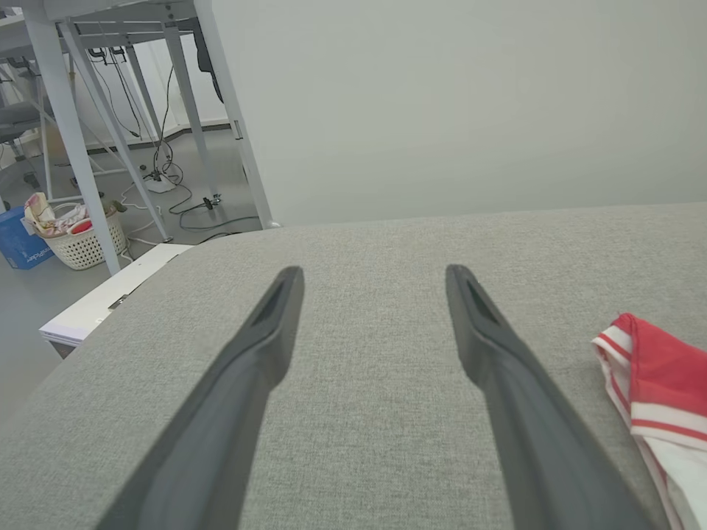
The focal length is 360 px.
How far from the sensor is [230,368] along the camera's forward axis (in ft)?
0.23

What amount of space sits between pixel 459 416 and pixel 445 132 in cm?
50.8

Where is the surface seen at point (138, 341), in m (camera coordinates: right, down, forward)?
(-0.199, 0.071, 0.336)

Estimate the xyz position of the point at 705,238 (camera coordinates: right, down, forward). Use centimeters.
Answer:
(33.1, -2.5, 31.9)

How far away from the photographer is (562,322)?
261mm

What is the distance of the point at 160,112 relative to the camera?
2.73 metres

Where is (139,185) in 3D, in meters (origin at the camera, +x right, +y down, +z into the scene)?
(-0.772, -0.290, 1.287)

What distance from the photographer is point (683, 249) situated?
1.009 ft

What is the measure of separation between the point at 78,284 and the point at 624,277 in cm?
153.7

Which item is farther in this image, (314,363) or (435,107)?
(435,107)

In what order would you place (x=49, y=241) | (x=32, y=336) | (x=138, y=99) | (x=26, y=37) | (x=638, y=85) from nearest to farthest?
(x=638, y=85) → (x=26, y=37) → (x=32, y=336) → (x=49, y=241) → (x=138, y=99)

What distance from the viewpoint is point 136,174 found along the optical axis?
126.8cm

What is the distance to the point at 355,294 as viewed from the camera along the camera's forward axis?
1.070ft

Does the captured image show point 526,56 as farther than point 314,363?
Yes

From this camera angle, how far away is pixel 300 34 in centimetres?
55.9

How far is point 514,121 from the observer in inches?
22.39

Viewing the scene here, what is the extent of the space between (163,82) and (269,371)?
3246 millimetres

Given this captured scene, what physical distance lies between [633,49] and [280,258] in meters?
0.57

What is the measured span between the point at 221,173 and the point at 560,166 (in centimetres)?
185.9

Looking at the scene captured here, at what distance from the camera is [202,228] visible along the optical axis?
1.47 metres

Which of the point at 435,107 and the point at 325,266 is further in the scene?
the point at 435,107

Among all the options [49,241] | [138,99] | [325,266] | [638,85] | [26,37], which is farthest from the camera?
[138,99]

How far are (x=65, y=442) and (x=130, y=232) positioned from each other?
4.809 ft
